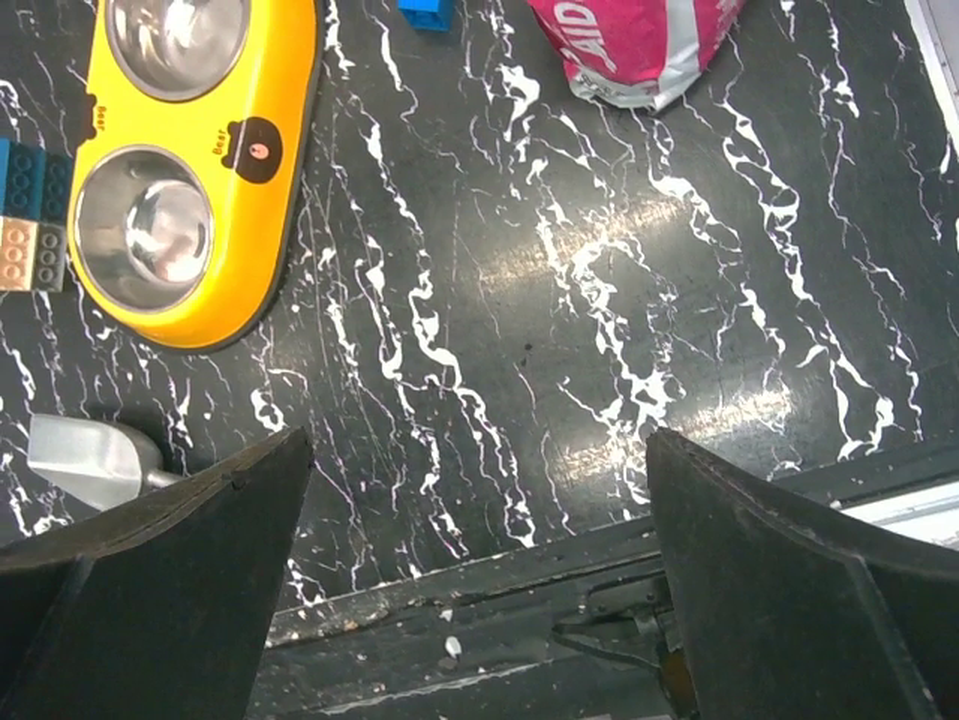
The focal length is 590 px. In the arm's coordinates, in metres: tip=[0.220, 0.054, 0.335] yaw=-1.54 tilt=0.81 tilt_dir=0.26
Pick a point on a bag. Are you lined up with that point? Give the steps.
Bag: at (634, 53)
Where the gripper would land if lowered straight down: (573, 359)
Offset right in the picture: about 0.040 m
Offset up in the picture: about 0.193 m
Picture right, in the arm's axes = (cos(yaw), sin(yaw)) = (cos(-1.54), sin(-1.54)) = (0.031, -1.000)
Picture up, in the arm's axes = (-sin(yaw), cos(yaw)) = (1.000, 0.031)
Move = offset right * picture right + offset up * picture up = 0.040 * (0.031, -1.000) + 0.193 * (1.000, 0.031) = (0.194, -0.034) m
New position = tip + move = (0.220, 0.054) + (0.194, -0.034) = (0.414, 0.020) m
Length of the move = sqrt(0.194^2 + (-0.034)^2) = 0.197 m
Lined up (within 0.02 m)? 0.197 >= 0.02, so no
